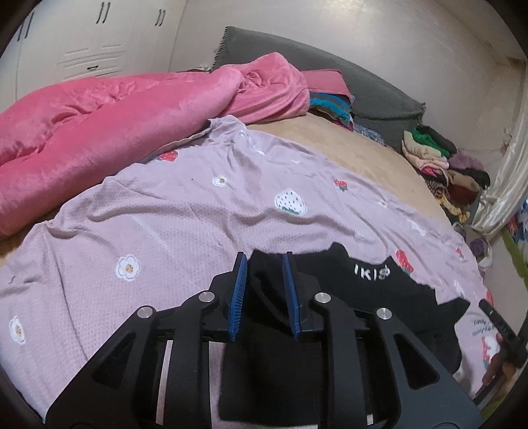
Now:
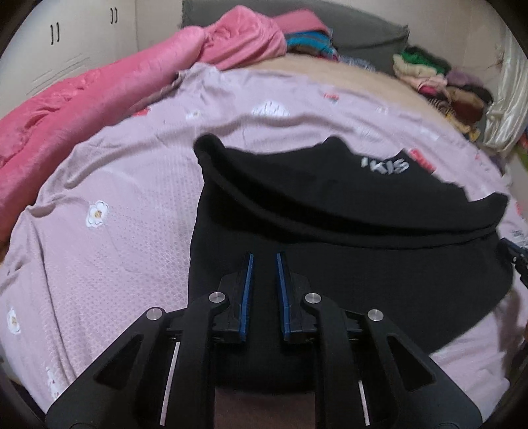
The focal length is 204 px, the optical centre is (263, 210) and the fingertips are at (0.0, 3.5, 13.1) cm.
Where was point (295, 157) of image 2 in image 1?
[304, 260]
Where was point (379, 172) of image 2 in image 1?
[367, 278]
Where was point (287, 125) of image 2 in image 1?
[302, 223]
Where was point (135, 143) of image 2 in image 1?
[168, 204]
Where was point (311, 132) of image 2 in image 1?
[320, 233]
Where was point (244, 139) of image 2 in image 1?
[266, 234]
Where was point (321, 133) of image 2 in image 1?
[327, 235]
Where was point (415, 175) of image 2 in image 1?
[394, 280]
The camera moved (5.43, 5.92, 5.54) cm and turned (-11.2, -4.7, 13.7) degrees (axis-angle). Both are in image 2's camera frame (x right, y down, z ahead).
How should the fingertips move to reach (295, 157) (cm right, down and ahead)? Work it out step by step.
Same point in image 1: (304, 260)
Lens distortion: too large to triangulate
Depth ≈ 21.6 cm
Right of the camera ≈ 3.5 cm
Down from the camera ≈ -5.8 cm
From the fingertips = (right, down, depth) - fingertips = (3.5, -5.8, 21.6) - (0.0, 3.5, 13.1) = (3.5, -9.3, 8.5) cm
Is that point where the fingertips would close? no
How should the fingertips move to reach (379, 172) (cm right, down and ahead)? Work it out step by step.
Same point in image 1: (367, 278)
Lens distortion: too large to triangulate
Depth ≈ 22.2 cm
Right of the camera ≈ 14.6 cm
Down from the camera ≈ -4.7 cm
From the fingertips = (right, down, depth) - fingertips = (14.6, -4.7, 22.2) - (0.0, 3.5, 13.1) = (14.6, -8.2, 9.1) cm
Is that point where the fingertips would close? no
